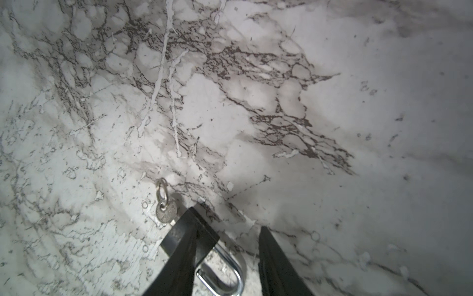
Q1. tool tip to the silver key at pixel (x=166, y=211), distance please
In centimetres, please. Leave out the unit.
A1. 5.4

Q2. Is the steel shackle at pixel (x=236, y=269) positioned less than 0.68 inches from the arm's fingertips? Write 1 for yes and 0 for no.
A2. 0

